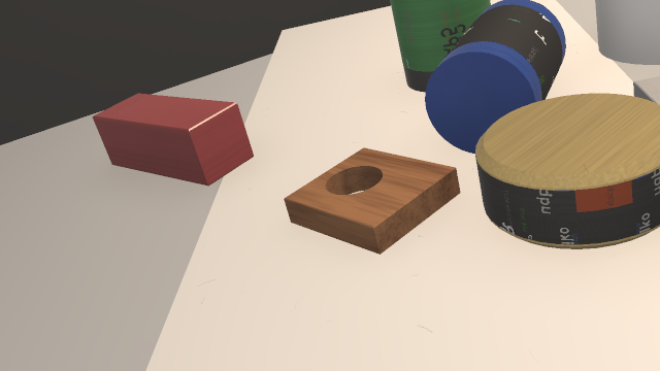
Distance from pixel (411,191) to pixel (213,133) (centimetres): 14.5
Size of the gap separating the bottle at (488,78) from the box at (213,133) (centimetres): 12.1
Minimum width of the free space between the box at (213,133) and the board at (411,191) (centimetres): 8.4
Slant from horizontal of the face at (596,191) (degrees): 88
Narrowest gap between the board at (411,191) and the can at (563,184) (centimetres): 1.5
